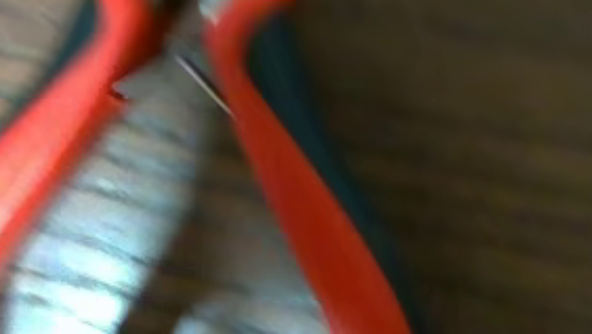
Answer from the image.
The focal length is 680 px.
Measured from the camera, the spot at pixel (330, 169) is 8.8 centimeters away.
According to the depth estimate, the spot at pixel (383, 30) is 8.9 centimeters from the camera.
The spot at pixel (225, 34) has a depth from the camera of 8.3 centimeters.
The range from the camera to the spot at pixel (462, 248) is 9.3 centimeters.
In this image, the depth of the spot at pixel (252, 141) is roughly 8.5 centimeters.
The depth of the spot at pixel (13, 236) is 9.6 centimeters.
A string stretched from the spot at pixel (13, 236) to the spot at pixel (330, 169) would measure 4.5 centimeters.
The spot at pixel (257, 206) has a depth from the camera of 9.5 centimeters.
